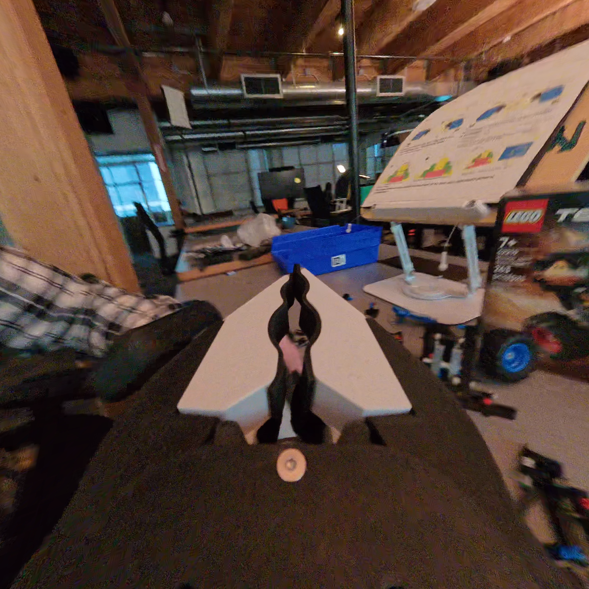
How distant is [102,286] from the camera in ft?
1.405

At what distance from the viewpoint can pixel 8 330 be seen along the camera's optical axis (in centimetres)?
33.9

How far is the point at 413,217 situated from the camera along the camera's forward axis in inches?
16.78

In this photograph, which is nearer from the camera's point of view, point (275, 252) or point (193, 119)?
point (275, 252)

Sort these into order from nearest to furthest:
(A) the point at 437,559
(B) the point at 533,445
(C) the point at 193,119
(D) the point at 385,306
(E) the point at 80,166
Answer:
(A) the point at 437,559 < (B) the point at 533,445 < (D) the point at 385,306 < (E) the point at 80,166 < (C) the point at 193,119

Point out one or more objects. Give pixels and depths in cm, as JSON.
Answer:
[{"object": "white stand", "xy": [427, 296], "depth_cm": 46.9}, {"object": "blue hub", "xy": [513, 357], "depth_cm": 26.6}, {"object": "tilted instruction board", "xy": [471, 134], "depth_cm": 40.9}, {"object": "blue bin", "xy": [325, 248], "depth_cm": 67.5}, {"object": "plaid sleeve", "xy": [63, 306], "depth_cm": 37.5}, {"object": "toy box", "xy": [541, 242], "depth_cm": 24.3}]

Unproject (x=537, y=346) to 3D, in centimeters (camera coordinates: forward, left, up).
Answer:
(26.3, -25.8, -5.5)

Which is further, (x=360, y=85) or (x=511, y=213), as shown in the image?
(x=360, y=85)

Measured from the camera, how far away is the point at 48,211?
58.2 centimetres

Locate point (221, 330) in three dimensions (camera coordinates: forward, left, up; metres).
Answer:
(0.089, 0.026, -0.013)

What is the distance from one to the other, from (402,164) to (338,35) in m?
5.068

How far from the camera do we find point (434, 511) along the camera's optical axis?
4.4 centimetres

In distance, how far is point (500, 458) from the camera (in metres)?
0.202

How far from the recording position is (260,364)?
76mm

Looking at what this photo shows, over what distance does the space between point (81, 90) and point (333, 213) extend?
4285 millimetres

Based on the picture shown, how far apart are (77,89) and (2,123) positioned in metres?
4.939

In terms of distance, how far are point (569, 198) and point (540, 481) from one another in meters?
0.234

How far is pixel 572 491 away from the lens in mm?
166
